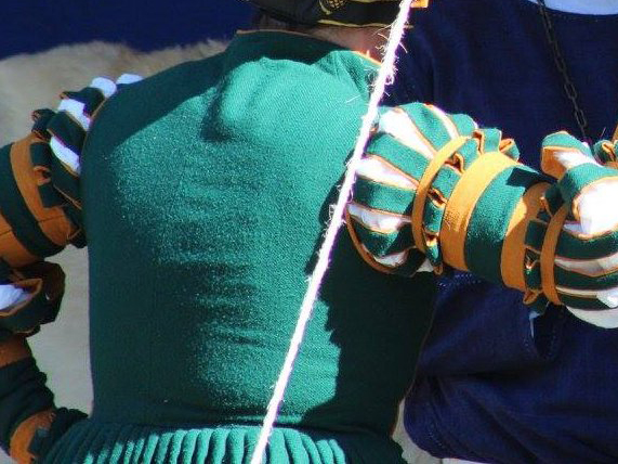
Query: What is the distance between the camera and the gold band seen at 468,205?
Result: It's about 2.54 m away.
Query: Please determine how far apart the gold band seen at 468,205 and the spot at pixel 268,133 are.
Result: They're about 0.26 m apart.
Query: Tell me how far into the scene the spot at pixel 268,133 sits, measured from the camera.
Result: 2.62 m, roughly.
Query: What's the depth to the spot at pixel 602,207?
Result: Approximately 2.44 m.
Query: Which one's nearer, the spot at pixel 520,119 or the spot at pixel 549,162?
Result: The spot at pixel 549,162, it seems.
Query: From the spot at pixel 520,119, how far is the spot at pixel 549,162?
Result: That's roughly 0.50 m.
